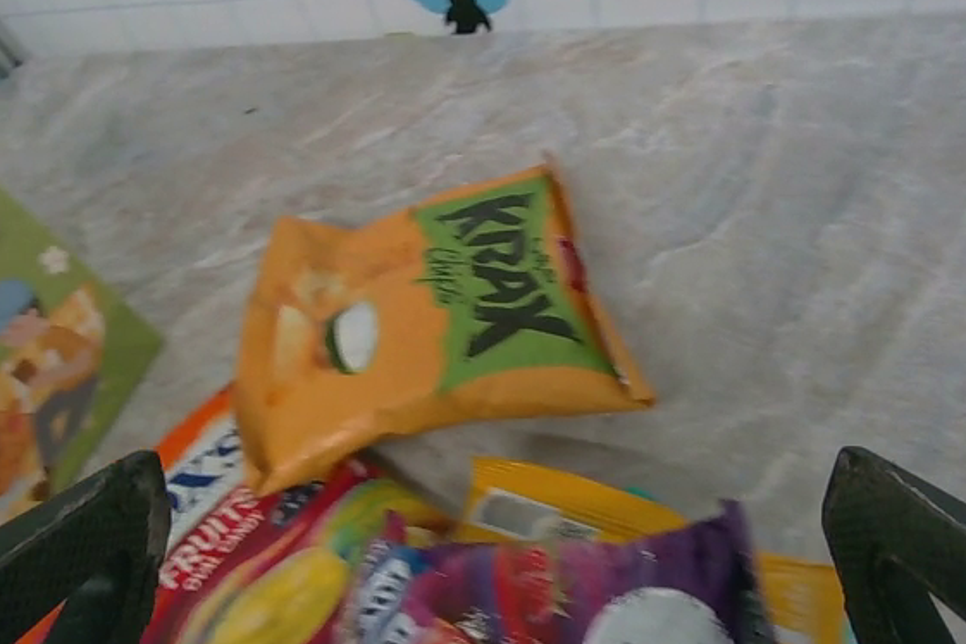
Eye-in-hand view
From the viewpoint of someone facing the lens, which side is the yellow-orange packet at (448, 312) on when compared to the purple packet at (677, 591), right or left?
right
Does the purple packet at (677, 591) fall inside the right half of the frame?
yes
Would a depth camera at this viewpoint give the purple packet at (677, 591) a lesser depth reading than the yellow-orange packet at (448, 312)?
yes
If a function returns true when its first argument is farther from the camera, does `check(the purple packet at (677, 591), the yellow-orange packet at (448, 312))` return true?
no
